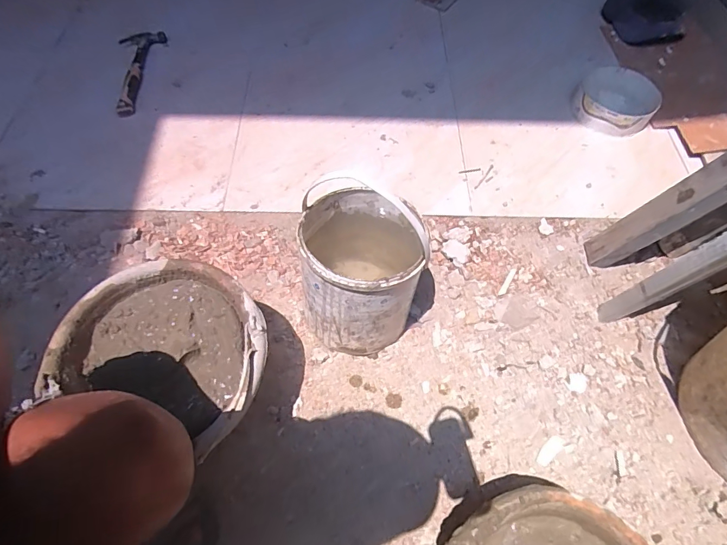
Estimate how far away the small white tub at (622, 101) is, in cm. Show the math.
Endpoints: (571, 101), (662, 101)
True span ≈ 21.6 cm
Span in the image = 662 - 571 = 91 px
Focal length ≈ 420 px
Distance = focal length * true span / span in the image = 420 * 21.6 / 91 = 99.7 cm
